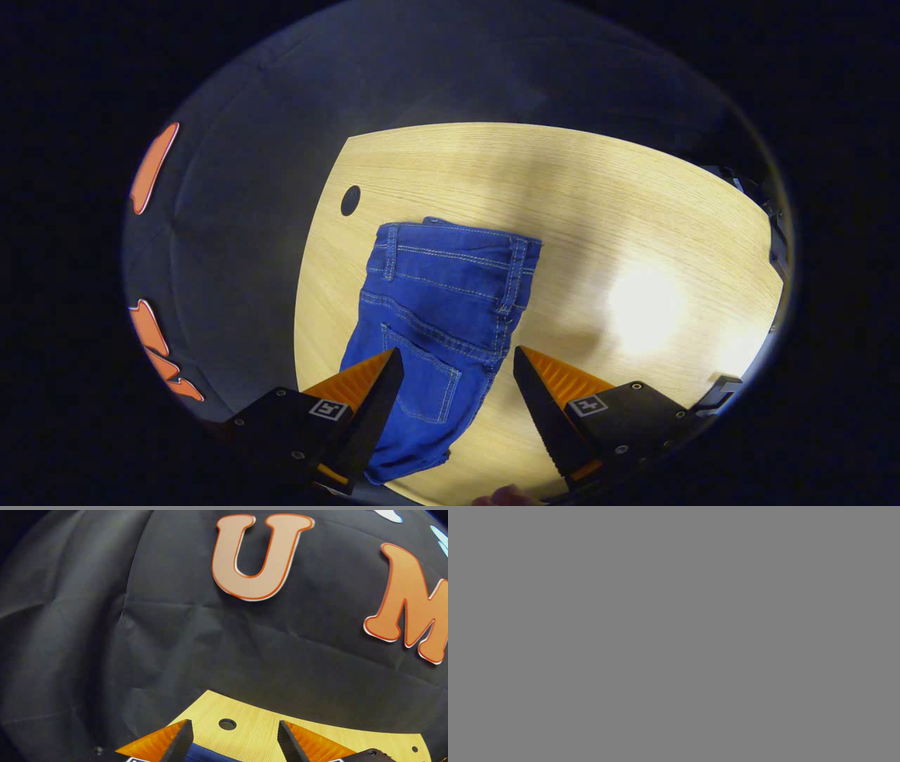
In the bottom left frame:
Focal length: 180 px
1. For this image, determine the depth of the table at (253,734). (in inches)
Depth: 17 inches.
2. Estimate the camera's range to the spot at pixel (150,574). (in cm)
Its depth is about 49 centimeters.
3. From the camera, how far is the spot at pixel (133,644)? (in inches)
About 22 inches.
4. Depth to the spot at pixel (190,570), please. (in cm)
I'd say 47 centimeters.
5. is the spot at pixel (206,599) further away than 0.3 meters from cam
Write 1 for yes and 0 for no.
1
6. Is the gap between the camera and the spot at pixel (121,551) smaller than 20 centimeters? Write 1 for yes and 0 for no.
0
